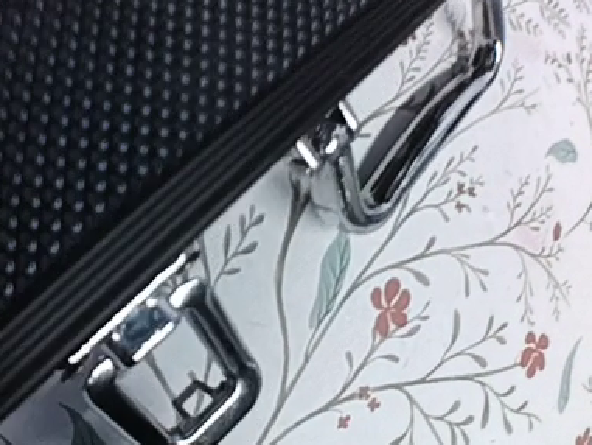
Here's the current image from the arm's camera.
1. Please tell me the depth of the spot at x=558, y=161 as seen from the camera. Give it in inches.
Depth: 7.9 in.
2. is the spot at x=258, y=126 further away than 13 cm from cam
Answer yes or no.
no
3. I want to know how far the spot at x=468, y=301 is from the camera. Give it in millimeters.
About 162 mm.
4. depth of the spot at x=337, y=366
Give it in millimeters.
Its depth is about 134 mm.
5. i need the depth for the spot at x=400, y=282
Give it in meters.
Looks like 0.148 m.
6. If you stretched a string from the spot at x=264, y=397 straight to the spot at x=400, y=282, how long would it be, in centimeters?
My estimate is 5.1 cm.
